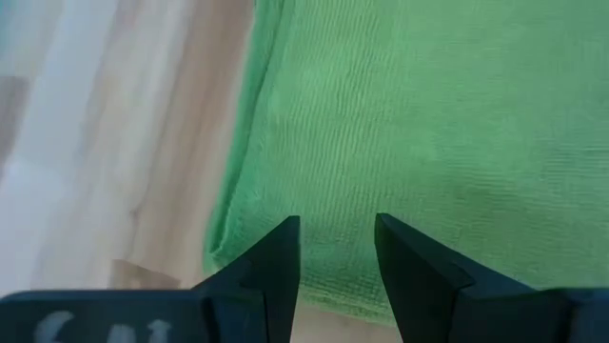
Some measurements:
1. So is the green towel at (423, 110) left of the fingers, or right of them?
right
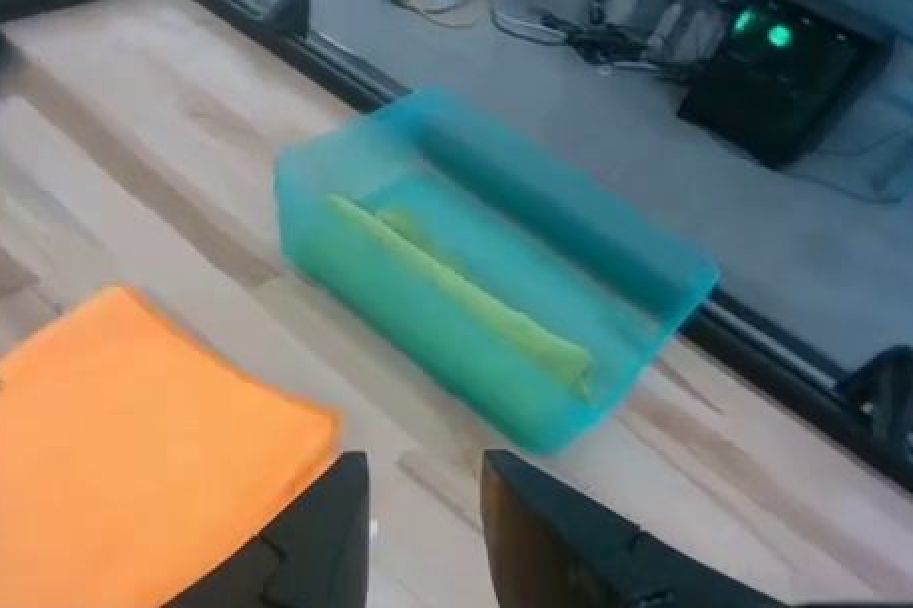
2. So is the orange cloth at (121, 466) left of the fingers, or right of them?
left
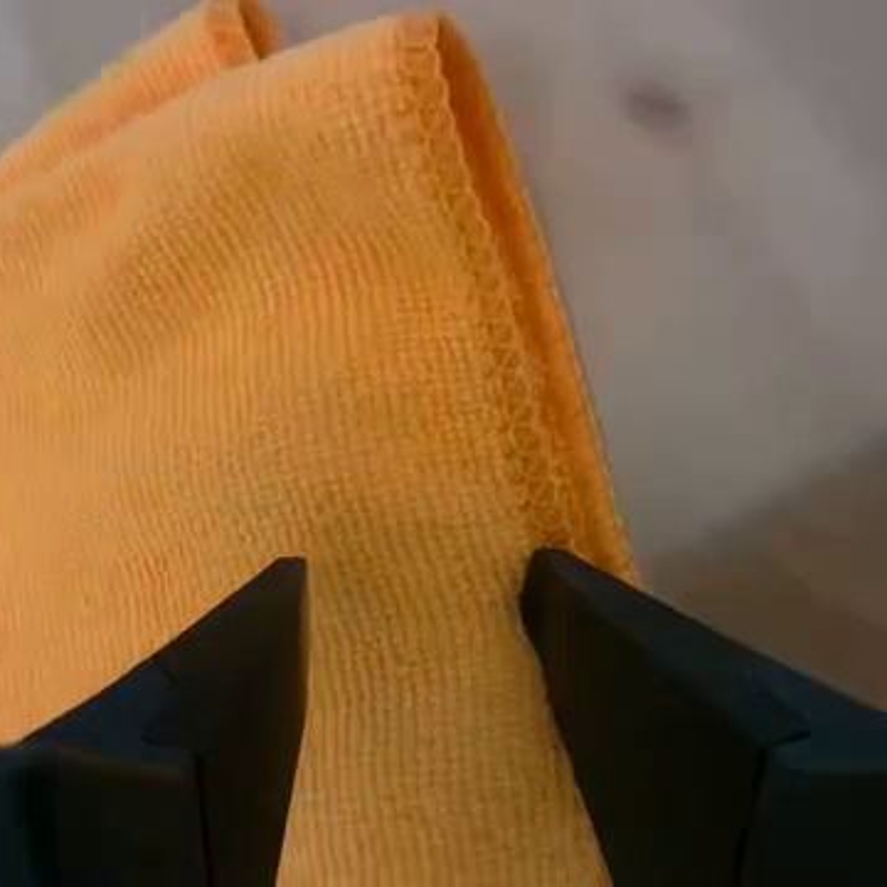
3. So is the orange cloth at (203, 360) left of the fingers, or right of them?
left
